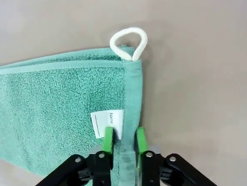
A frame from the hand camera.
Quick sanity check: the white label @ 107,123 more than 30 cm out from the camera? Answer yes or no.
no
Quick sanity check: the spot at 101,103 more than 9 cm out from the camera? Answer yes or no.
yes
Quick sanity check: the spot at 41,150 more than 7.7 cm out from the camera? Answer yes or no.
yes
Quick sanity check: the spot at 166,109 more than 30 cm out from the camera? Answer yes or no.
no
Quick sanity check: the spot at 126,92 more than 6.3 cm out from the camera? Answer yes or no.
yes
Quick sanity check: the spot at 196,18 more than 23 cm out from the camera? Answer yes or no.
no
